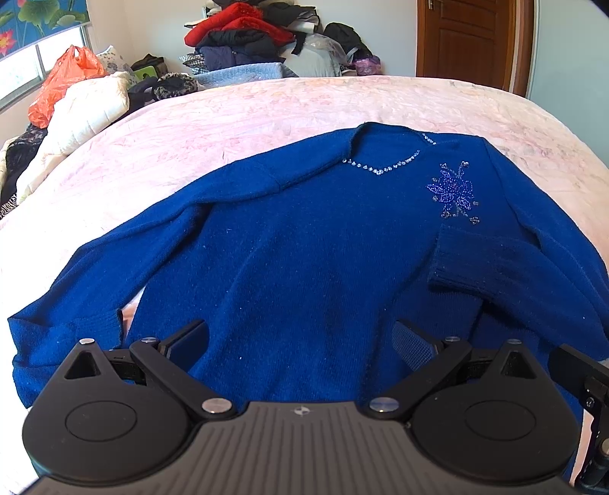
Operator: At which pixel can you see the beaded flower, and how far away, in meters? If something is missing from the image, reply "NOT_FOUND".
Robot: <453, 190>, 0.281 meters
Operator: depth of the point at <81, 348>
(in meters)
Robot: It's 0.071 meters away.
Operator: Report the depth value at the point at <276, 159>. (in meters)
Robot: It's roughly 0.333 meters from the lens.
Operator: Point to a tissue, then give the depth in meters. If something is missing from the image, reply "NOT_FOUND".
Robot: NOT_FOUND
